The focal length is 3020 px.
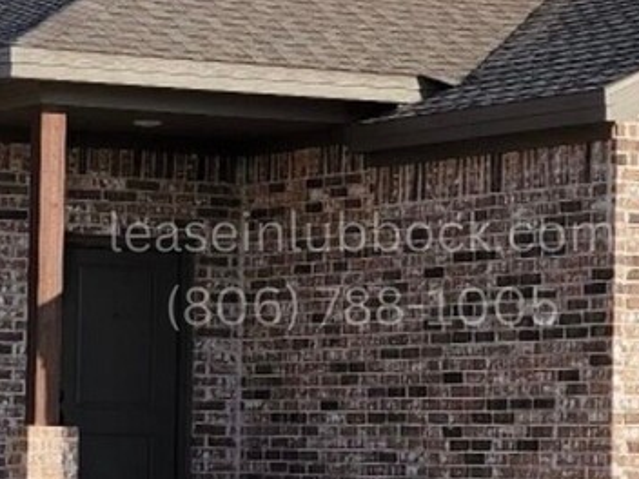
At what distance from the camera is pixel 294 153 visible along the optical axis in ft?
67.0

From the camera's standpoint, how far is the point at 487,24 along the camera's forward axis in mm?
20522

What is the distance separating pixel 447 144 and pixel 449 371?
4.60ft

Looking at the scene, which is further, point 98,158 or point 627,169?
point 98,158

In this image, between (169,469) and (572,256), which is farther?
(169,469)

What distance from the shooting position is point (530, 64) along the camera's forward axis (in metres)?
18.9

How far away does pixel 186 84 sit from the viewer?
59.8 feet

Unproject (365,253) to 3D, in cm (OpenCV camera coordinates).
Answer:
(30, 9, 1958)

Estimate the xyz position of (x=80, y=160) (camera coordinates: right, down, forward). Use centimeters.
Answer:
(-161, -53, 2041)

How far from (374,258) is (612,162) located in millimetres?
2659

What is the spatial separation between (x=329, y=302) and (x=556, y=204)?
2662 mm

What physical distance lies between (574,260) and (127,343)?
4.28 metres

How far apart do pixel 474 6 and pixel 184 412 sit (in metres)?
3.46

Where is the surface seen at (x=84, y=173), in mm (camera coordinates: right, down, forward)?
(-1583, -446, 20422)

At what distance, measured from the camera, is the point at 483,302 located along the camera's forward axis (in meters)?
18.4

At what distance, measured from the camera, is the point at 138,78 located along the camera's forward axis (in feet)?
59.3

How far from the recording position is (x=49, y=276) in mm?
17820

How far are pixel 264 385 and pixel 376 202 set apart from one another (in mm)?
1878

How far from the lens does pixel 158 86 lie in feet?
59.5

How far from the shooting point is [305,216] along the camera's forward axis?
20.3 meters
